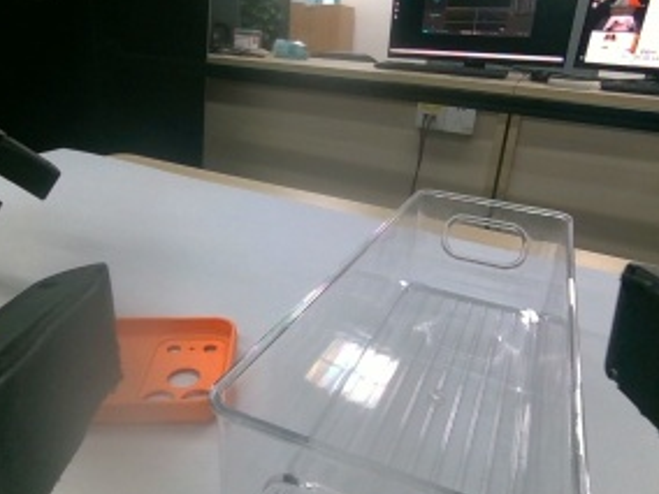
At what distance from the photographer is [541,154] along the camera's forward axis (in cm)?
146.9

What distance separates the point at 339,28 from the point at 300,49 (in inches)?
23.96

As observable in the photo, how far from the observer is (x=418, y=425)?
0.243 m

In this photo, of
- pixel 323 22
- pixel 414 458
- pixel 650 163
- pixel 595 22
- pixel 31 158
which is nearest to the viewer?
pixel 414 458

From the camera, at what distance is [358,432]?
0.236 meters

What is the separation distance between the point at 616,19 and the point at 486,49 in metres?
0.391

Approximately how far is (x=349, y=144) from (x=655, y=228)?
3.026ft

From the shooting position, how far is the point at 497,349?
30.7 centimetres

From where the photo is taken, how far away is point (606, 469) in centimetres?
22.7

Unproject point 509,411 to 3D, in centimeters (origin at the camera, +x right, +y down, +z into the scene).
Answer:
(9.1, 8.3, 25.7)

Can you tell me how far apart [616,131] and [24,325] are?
1.578m

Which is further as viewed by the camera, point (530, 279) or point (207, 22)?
point (207, 22)

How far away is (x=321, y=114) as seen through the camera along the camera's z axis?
5.500 feet

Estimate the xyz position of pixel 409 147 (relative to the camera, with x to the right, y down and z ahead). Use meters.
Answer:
(0.250, -0.314, 1.592)

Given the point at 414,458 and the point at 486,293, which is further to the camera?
the point at 486,293

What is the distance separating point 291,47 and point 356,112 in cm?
57.5

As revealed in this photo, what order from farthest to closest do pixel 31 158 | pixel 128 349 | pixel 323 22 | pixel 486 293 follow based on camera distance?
1. pixel 323 22
2. pixel 486 293
3. pixel 31 158
4. pixel 128 349

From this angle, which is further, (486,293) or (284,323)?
(486,293)

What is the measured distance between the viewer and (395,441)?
0.232 metres

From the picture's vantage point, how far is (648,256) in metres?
1.449

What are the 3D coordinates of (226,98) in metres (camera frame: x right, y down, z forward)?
(-0.372, -0.535, 1.802)

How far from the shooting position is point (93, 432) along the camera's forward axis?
22.1cm

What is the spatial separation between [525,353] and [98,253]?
1.037ft
